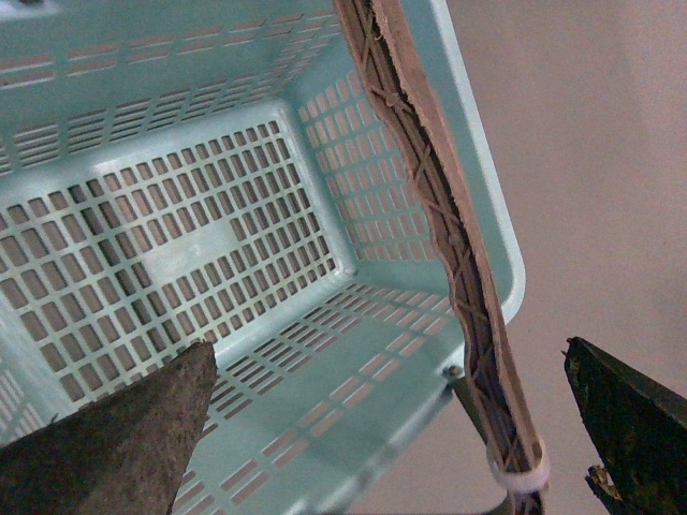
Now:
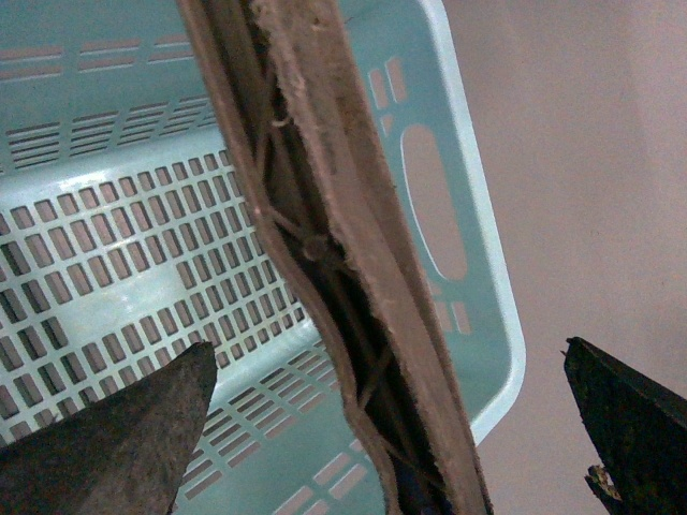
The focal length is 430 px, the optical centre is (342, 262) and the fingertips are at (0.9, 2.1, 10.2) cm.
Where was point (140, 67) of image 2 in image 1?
[216, 49]
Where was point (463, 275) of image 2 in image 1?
[474, 221]
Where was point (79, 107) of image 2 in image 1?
[169, 84]
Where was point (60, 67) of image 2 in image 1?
[167, 50]
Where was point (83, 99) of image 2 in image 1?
[173, 77]
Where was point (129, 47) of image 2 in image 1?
[213, 33]
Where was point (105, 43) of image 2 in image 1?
[199, 30]
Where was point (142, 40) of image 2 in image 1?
[222, 27]
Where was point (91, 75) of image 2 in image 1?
[184, 57]
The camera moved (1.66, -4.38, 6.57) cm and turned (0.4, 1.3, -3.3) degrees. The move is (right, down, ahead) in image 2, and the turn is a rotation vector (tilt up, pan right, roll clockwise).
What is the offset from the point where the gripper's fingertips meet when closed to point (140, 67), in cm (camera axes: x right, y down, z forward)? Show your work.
Match in image 1: (216, 49)
Lens distortion: small
Without the rotation = (216, 49) rotated by (-0.4, -1.3, 3.3) degrees = (218, 44)
Shift in x = 218 - 140 = 78 px
Pixels from centre = 218 - 342 = -124 px
Depth = (focal length * move right - pixels from centre * move ahead) / shift = (430 * 1.66 - (-124) * 6.57) / 78 = (713.8 - (-814.68)) / 78 = 1528.48 / 78 = 19.6 cm
Right of the camera ~ -9.4 cm
Down from the camera ~ -9.0 cm
Offset = (right, down, depth) - fingertips = (-9.4, -9.0, 19.6) - (0.9, 2.1, 10.2) = (-10.3, -11.1, 9.4) cm
Is that point where the fingertips would close? no
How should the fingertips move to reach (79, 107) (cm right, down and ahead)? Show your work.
Match in image 1: (169, 84)
Lens distortion: small
Without the rotation = (169, 84) rotated by (-0.4, -1.3, 3.3) degrees = (169, 76)
Shift in x = 169 - 79 = 90 px
Pixels from centre = 169 - 342 = -173 px
Depth = (focal length * move right - pixels from centre * move ahead) / shift = (430 * 1.66 - (-173) * 6.57) / 90 = (713.8 - (-1136.61)) / 90 = 1850.41 / 90 = 20.6 cm
Right of the camera ~ -12.8 cm
Down from the camera ~ -7.5 cm
Offset = (right, down, depth) - fingertips = (-12.8, -7.5, 20.6) - (0.9, 2.1, 10.2) = (-13.7, -9.6, 10.4) cm
Is that point where the fingertips would close? no
